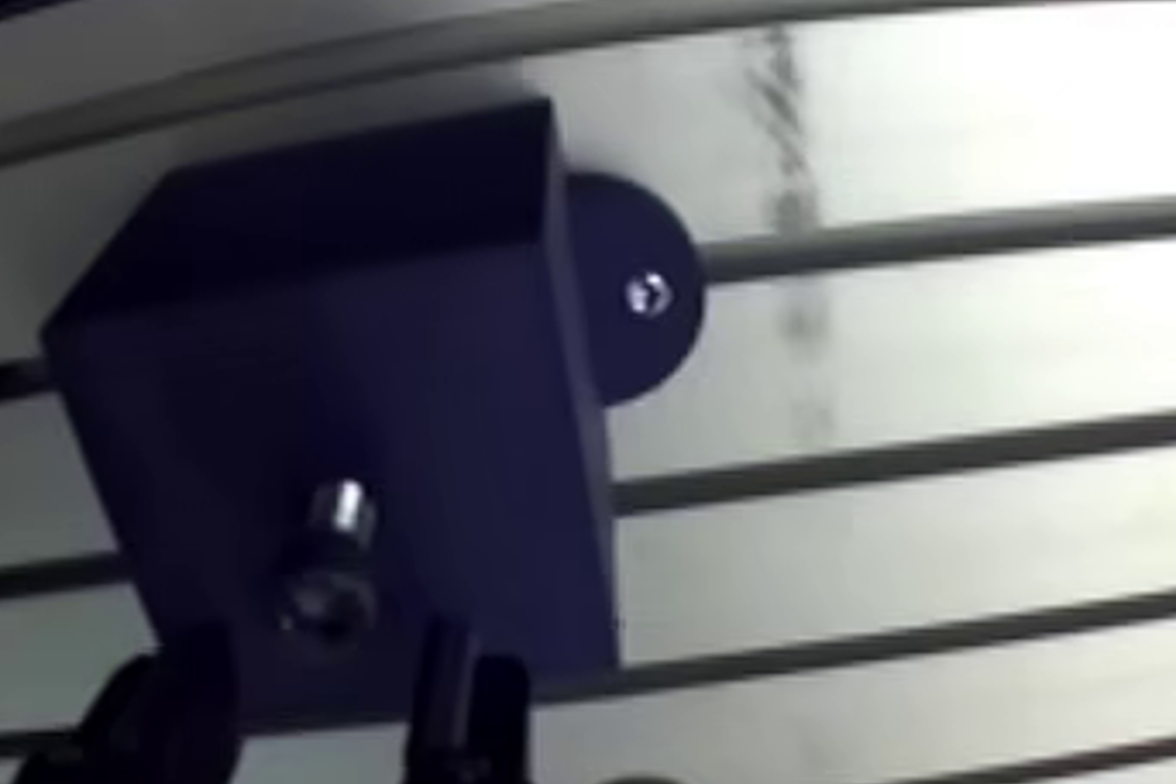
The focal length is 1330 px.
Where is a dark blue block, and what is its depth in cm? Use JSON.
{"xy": [318, 331], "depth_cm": 17.9}
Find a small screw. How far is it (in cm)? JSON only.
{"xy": [644, 290], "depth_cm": 23.8}
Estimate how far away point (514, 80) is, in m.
0.227
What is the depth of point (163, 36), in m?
0.220
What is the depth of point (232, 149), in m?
0.234
